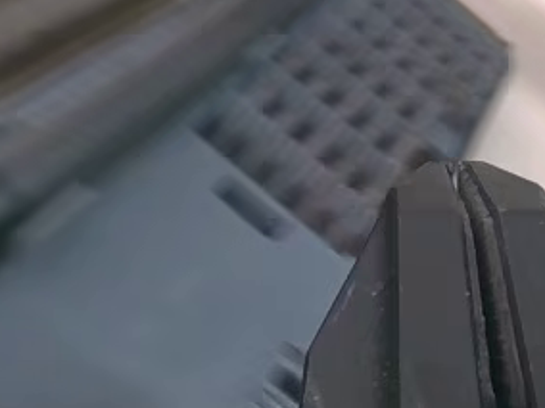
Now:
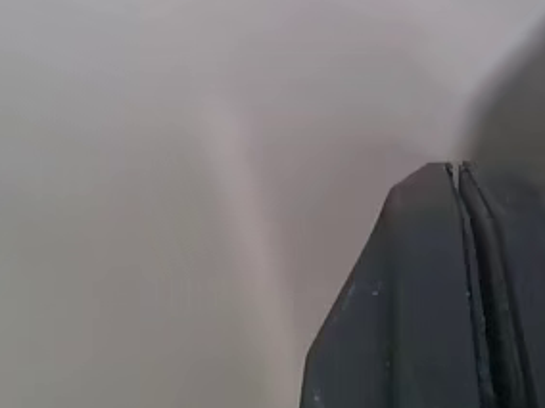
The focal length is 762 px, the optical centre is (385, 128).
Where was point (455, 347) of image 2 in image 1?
on the gripper
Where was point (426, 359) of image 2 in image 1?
on the gripper
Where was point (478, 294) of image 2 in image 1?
on the gripper
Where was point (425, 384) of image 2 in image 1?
on the gripper
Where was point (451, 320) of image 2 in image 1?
on the gripper
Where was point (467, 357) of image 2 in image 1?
on the gripper
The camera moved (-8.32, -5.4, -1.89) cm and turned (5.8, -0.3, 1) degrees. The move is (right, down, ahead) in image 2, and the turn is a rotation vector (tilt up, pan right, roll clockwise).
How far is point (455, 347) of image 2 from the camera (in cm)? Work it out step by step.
Same point in image 1: it moves with the camera, so can't triangulate
Estimated depth ≈ 6.2 cm
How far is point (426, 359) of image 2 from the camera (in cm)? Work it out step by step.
Same point in image 1: it moves with the camera, so can't triangulate
Estimated depth ≈ 6.1 cm
